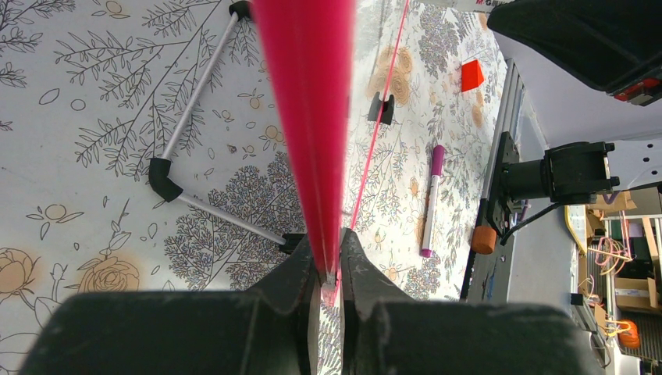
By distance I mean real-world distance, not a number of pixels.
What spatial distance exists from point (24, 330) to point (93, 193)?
0.216ft

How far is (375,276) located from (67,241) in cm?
15.7

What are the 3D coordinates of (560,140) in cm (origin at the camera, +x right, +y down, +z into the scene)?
(56.4, -12.5, 82.2)

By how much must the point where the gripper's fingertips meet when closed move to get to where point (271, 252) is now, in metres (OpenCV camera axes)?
(-0.042, 0.025, 0.091)

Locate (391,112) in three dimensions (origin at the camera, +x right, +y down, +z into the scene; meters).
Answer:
(0.063, -0.084, 0.360)

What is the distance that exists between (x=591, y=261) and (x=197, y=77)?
404.1 cm

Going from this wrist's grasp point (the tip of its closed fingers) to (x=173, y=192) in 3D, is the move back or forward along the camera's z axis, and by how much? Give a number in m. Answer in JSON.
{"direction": "forward", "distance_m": 0.047}

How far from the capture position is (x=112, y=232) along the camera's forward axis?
0.174 meters

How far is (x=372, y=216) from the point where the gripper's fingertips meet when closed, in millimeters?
180

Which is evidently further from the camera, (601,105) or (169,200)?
(601,105)

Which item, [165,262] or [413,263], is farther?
[413,263]

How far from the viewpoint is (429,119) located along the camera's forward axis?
42.6 cm

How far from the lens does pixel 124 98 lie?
0.608ft

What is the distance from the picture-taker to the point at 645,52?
16.8cm

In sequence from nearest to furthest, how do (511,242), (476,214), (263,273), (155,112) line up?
(155,112) → (263,273) → (476,214) → (511,242)

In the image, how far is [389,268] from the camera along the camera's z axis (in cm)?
33.4

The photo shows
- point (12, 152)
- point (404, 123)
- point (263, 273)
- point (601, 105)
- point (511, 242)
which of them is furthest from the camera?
point (601, 105)

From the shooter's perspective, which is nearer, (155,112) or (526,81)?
(155,112)

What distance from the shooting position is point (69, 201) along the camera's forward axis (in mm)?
163

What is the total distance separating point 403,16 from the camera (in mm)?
413

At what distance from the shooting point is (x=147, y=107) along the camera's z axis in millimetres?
193

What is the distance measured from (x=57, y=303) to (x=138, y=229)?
0.048 metres

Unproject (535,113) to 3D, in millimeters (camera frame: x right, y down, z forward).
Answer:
(482, -183, 791)

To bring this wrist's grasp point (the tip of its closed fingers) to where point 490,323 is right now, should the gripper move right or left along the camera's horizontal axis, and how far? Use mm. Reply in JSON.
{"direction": "right", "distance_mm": 18}

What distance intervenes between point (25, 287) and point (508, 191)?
588mm

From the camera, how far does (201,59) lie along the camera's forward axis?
8.65 inches

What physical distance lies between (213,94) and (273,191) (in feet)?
0.254
